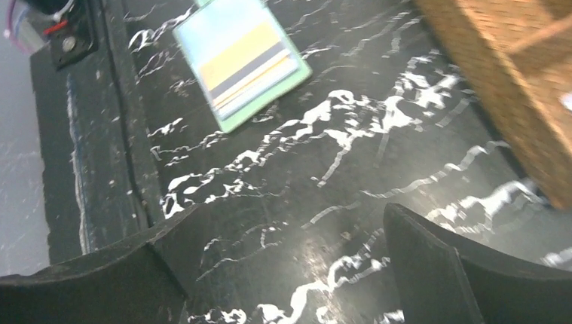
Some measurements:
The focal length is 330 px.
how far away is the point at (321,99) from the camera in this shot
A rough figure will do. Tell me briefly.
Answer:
In camera coordinates, the point at (321,99) has a depth of 12 in.
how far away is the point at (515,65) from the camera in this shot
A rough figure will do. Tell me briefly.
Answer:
In camera coordinates, the point at (515,65) has a depth of 9 in.
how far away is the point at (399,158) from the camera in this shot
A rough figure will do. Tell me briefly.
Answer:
In camera coordinates, the point at (399,158) has a depth of 11 in.
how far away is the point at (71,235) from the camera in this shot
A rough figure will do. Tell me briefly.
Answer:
In camera coordinates, the point at (71,235) has a depth of 14 in.
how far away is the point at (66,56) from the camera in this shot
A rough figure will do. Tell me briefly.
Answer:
In camera coordinates, the point at (66,56) has a depth of 17 in.
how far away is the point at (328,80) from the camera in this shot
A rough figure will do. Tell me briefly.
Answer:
In camera coordinates, the point at (328,80) has a depth of 12 in.
